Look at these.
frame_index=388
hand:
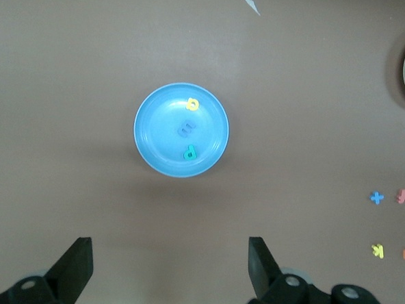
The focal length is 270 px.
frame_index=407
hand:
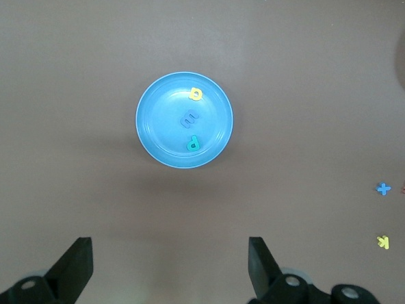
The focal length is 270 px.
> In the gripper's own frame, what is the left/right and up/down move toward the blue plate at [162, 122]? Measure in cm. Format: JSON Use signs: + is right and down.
{"right_cm": -4.4, "down_cm": -6.9}
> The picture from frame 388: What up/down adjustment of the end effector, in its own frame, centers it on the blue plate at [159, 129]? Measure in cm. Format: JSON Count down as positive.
{"down_cm": -5.4}
